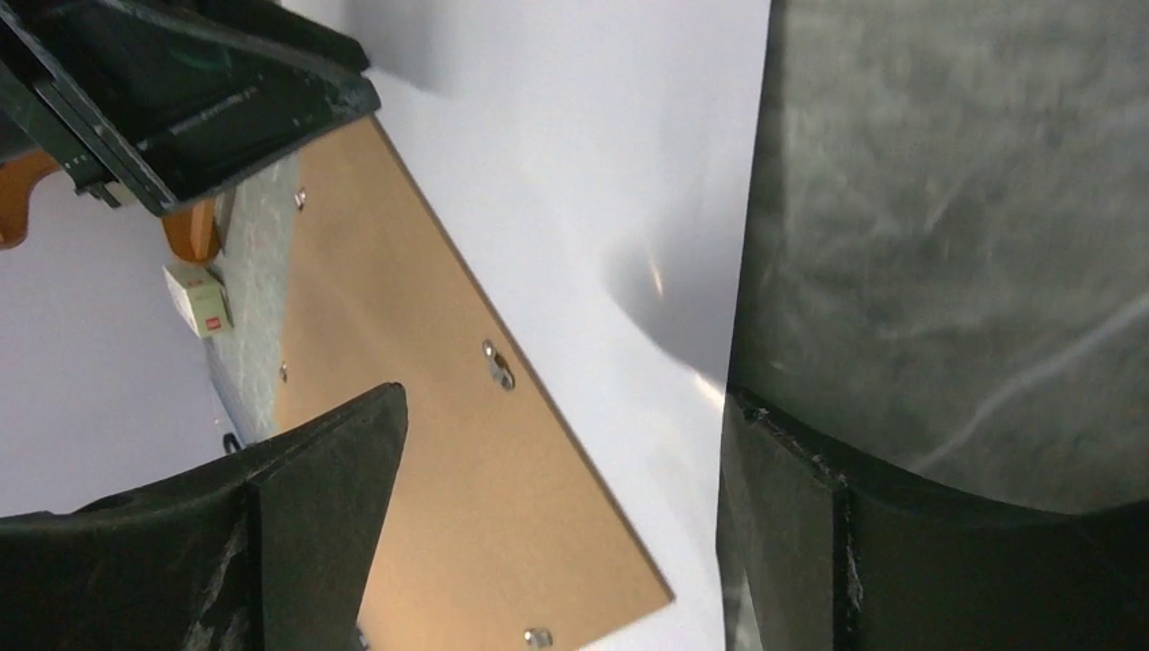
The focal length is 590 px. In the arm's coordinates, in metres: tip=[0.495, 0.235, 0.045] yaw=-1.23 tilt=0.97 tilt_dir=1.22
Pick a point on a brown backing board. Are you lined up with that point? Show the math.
Brown backing board: at (512, 555)
Where the gripper would land, going straight down: (652, 363)
Offset right in the image ≈ -0.079 m
Offset up in the image ≈ -0.116 m
Image right, in the arm's axes = (cos(yaw), sin(yaw)) = (cos(-1.23), sin(-1.23)) = (0.334, -0.942)
Image up, in the arm's axes = (-sin(yaw), cos(yaw)) = (0.942, 0.334)
Move = offset right × image right + offset up × image up = -0.079 × (0.334, -0.942) + (-0.116) × (0.942, 0.334) = (-0.136, 0.036) m
New position = tip + move = (0.495, 0.235) + (-0.136, 0.036) = (0.359, 0.271) m
Distance to move = √((-0.136)² + 0.036²) = 0.141 m
Lined up (within 0.02 m)? 0.141 ≥ 0.02, so no
